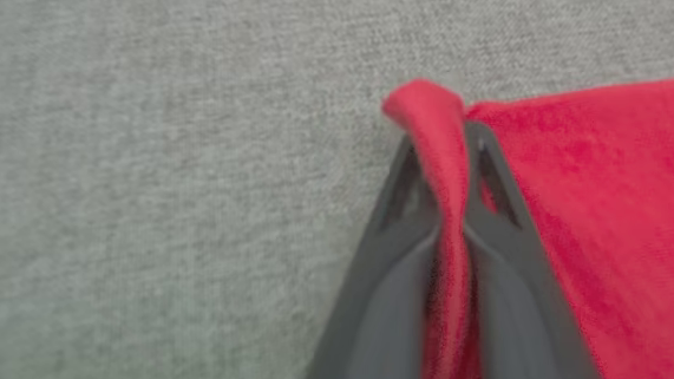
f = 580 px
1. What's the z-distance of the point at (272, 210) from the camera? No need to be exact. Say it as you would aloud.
Eleven centimetres
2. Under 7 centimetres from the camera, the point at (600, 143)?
Nope
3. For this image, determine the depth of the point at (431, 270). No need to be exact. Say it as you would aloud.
Eight centimetres
